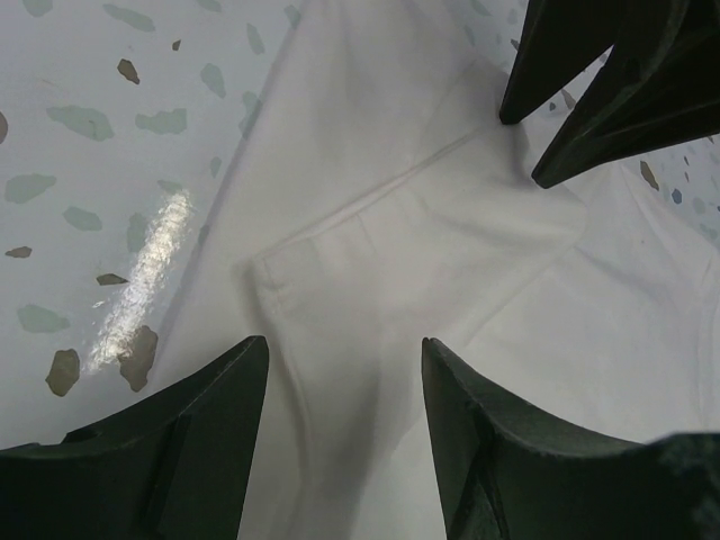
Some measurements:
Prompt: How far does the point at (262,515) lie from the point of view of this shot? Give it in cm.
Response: 15 cm from the camera.

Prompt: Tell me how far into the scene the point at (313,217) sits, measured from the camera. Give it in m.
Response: Looks like 0.19 m.

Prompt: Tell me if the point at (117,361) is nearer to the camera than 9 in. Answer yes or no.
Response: yes

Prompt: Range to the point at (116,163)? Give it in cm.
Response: 15 cm.

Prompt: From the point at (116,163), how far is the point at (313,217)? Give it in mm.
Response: Roughly 75 mm in a straight line.

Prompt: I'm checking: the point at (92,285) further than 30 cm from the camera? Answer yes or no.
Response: no

